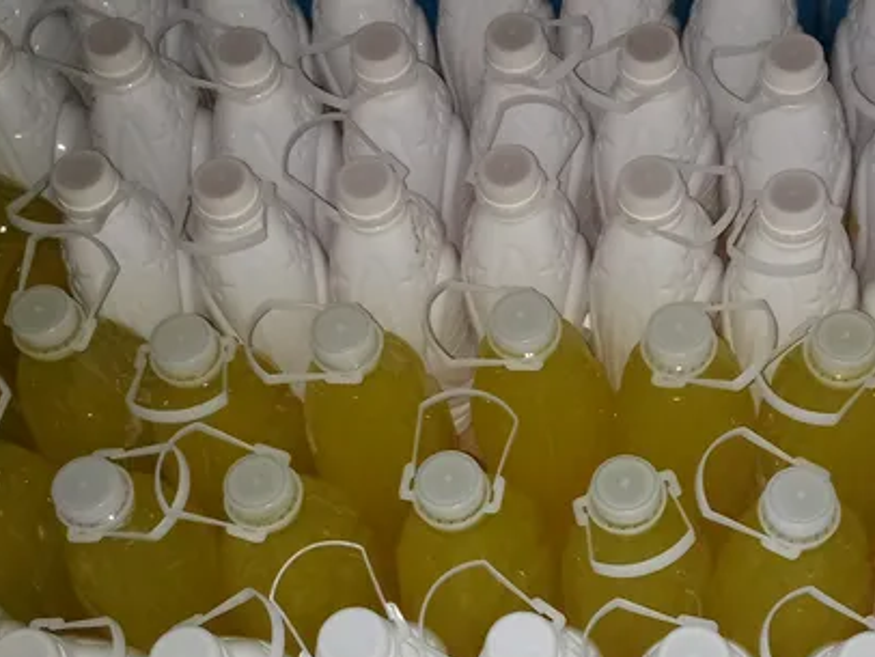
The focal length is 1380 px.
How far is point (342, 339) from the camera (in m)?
0.818
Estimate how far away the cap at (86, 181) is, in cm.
90.2
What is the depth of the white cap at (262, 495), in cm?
78.2
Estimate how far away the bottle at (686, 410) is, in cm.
92.4
